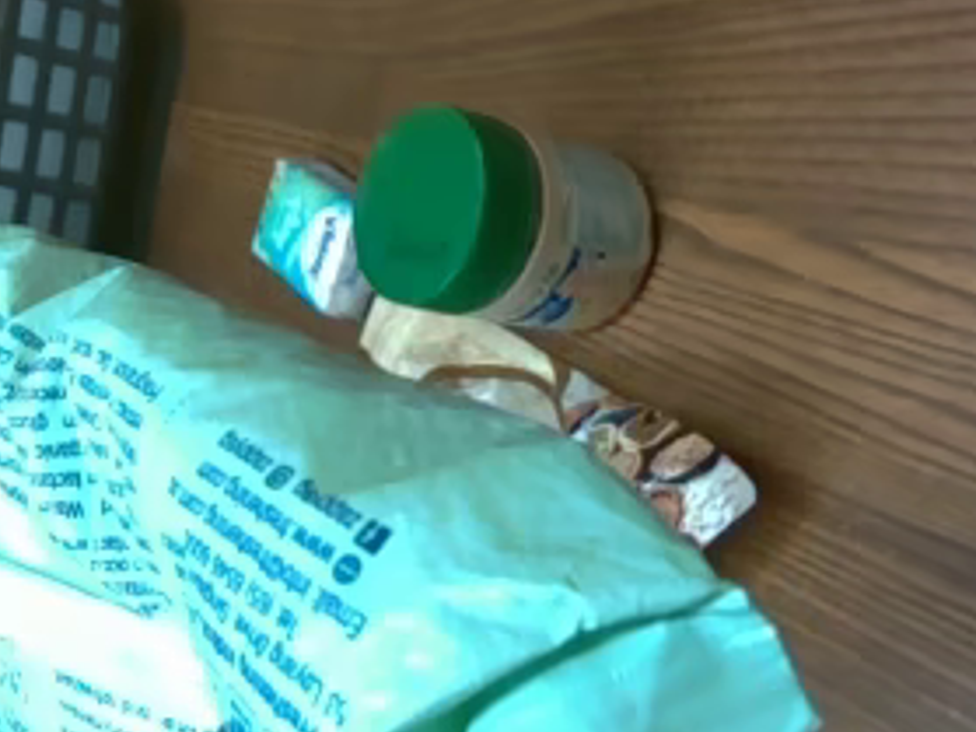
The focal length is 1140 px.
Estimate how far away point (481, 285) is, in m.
0.356
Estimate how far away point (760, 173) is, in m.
0.366
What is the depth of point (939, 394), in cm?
31.4
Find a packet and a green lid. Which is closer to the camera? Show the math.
Packet: at (260, 544), depth ≈ 7.6 cm
Green lid: at (449, 187), depth ≈ 35.3 cm
Comparison: 7.6 < 35.3
Closer: packet
